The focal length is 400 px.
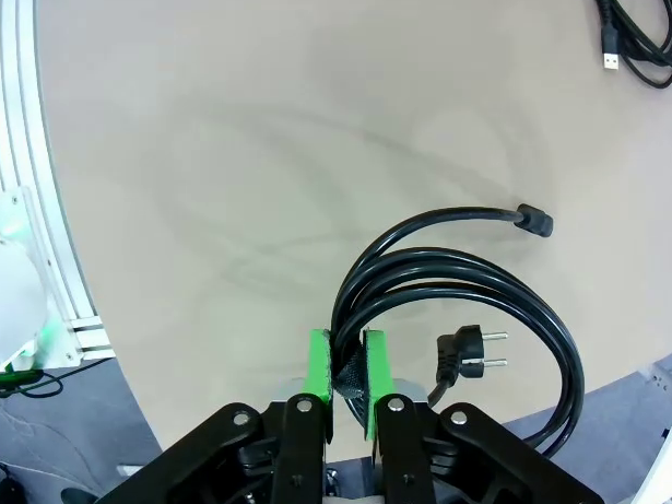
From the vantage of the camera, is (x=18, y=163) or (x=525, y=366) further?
(x=18, y=163)

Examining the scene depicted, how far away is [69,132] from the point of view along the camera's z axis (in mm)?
228

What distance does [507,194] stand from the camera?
26.7 centimetres

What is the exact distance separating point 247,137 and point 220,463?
20.2cm

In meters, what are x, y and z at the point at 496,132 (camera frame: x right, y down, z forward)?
(0.111, -0.083, 0.253)

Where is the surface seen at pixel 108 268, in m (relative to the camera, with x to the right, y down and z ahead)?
(-0.167, 0.011, 0.261)

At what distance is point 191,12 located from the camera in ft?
0.702

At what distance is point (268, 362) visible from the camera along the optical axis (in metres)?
0.293

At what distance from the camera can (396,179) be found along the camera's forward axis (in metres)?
0.258

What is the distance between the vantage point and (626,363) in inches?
13.16

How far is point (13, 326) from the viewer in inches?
13.60

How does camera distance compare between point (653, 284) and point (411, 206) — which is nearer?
point (411, 206)

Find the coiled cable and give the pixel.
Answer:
[643,48]

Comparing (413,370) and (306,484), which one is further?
(413,370)

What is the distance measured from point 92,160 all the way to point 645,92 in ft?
1.444

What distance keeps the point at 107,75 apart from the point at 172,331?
19.2cm

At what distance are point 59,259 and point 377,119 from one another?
402mm

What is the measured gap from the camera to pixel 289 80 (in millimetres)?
234
